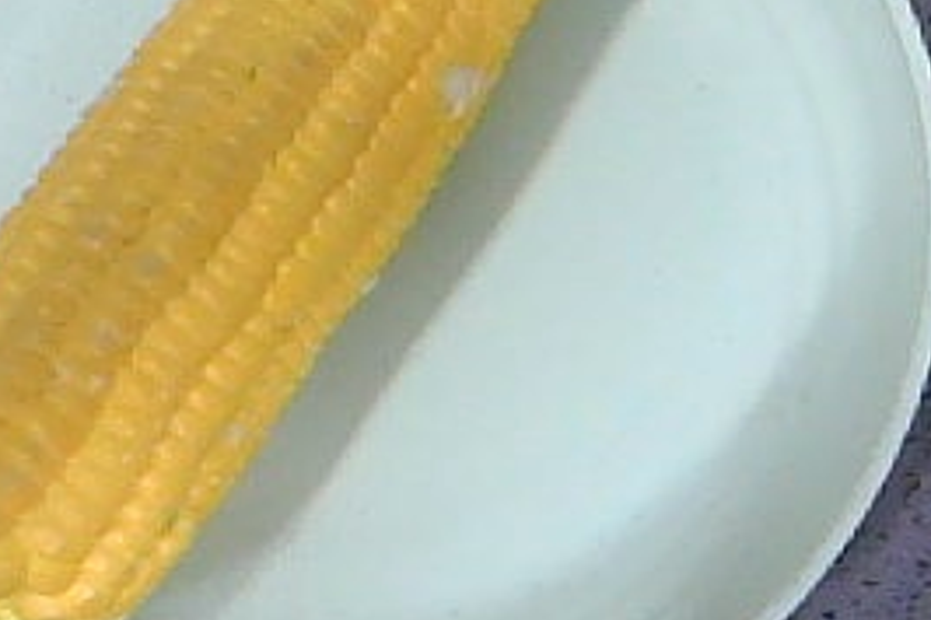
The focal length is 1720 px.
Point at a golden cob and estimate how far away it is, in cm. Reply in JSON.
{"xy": [47, 450], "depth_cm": 22.5}
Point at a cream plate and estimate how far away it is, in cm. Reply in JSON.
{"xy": [596, 432], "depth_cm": 27.2}
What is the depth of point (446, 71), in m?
0.252
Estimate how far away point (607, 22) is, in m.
0.295
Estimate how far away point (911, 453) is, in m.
0.277
